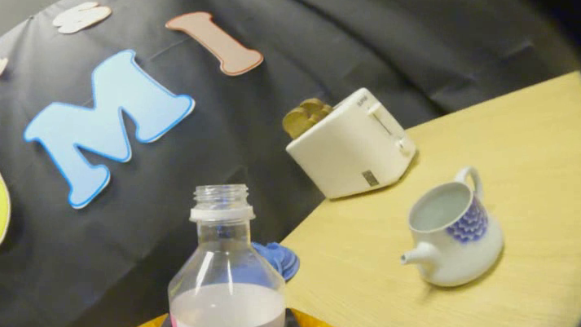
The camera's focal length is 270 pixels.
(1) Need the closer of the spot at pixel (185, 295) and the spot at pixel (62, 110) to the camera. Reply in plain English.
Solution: Closer: the spot at pixel (185, 295)
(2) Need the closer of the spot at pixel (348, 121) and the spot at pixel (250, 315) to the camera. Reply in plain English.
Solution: Closer: the spot at pixel (250, 315)
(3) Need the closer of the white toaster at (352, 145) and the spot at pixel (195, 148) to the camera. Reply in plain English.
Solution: Closer: the white toaster at (352, 145)
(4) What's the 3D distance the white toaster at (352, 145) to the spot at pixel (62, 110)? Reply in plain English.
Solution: 685 millimetres
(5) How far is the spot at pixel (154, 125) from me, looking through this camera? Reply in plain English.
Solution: Around 543 millimetres.
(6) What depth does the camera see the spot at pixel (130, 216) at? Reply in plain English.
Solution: Looks like 474 millimetres.
